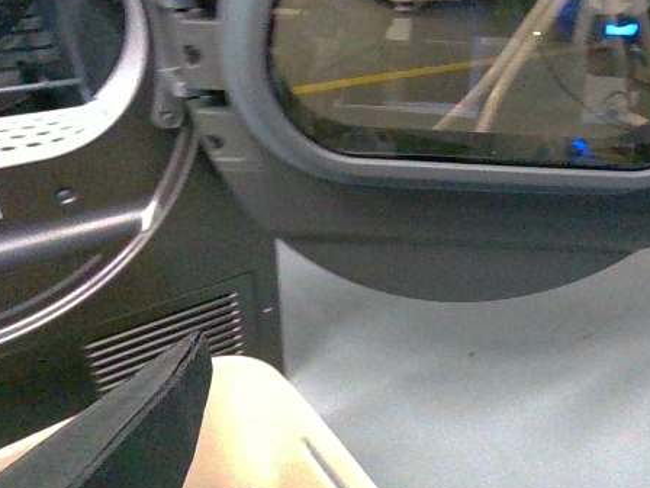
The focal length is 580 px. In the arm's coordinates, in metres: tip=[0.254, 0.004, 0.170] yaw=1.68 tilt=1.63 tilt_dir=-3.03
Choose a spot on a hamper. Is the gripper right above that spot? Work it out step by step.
Hamper: at (263, 430)
Going straight down, the gripper lands: below the image
Error right in the image ~ -0.107 m
Error up in the image ~ 0.298 m
Image right, in the arm's axes = (cos(yaw), sin(yaw)) = (cos(1.68), sin(1.68)) = (-0.109, 0.994)
Image up, in the arm's axes = (-sin(yaw), cos(yaw)) = (-0.994, -0.109)
Move = error right * image right + error up * image up = -0.107 * (-0.109, 0.994) + 0.298 * (-0.994, -0.109) = (-0.285, -0.139) m
Goal = tip + move = (0.254, 0.004) + (-0.285, -0.139) = (-0.031, -0.135) m
Distance to move = sqrt((-0.285)**2 + (-0.139)**2) = 0.317 m
Lined up (within 0.02 m)? 0.317 >= 0.02, so no
